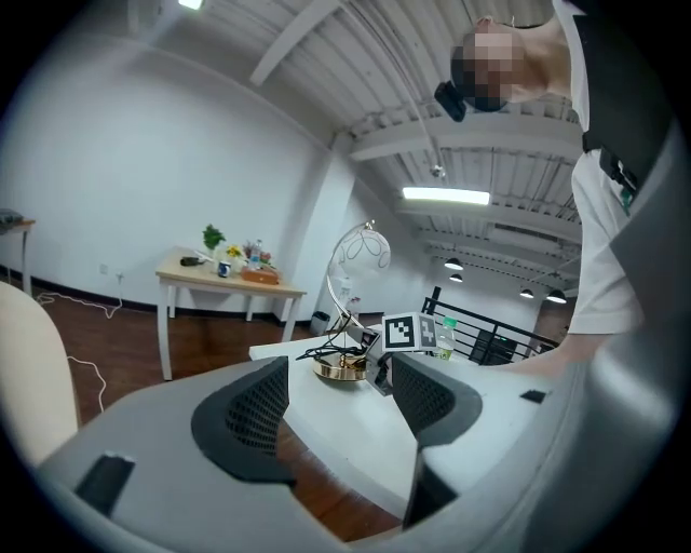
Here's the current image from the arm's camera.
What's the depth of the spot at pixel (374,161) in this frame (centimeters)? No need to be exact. 262 cm
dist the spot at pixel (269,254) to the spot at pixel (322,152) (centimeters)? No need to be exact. 173 cm
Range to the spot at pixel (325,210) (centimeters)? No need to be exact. 216 cm
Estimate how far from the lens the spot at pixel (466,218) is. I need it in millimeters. 2733 mm
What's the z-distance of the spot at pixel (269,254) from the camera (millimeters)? 1616 mm
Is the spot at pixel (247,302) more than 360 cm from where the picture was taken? no
